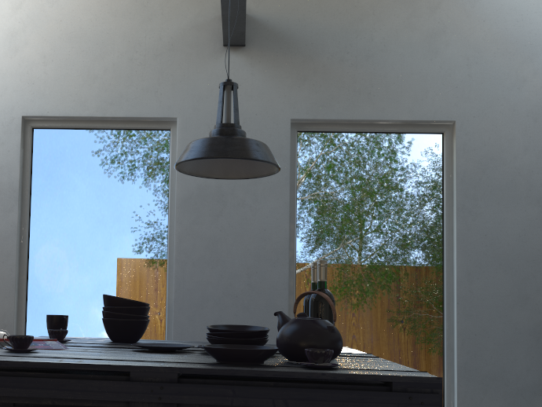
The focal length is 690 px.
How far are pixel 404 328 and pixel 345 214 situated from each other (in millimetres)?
772

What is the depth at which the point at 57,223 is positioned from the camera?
422 cm

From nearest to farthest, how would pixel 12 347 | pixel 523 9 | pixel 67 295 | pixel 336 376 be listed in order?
pixel 336 376 → pixel 12 347 → pixel 67 295 → pixel 523 9

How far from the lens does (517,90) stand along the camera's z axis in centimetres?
438

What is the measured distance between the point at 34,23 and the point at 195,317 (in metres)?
2.11

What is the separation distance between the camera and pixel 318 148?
4.35 metres

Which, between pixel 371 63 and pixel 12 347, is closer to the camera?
pixel 12 347

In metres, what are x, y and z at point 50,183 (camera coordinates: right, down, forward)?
(-1.39, -0.13, 4.26)

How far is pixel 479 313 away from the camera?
4.17 m

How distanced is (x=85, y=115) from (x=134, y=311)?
1761 millimetres

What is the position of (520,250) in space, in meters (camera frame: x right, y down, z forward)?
(1.45, 0.28, 4.24)

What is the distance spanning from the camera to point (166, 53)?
14.2ft

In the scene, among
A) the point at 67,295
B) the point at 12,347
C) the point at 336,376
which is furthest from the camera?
the point at 67,295

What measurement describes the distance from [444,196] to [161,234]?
68.5 inches

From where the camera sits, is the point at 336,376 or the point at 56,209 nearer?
the point at 336,376

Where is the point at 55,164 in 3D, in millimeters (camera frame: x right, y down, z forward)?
(-1366, -251, 4280)

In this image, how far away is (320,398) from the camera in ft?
5.83

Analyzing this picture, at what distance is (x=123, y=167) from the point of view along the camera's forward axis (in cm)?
430

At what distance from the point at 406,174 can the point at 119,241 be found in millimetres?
1821

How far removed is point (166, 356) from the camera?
2.21 m

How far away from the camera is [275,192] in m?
4.22

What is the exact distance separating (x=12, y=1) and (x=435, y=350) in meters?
3.39

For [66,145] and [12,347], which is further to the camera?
[66,145]
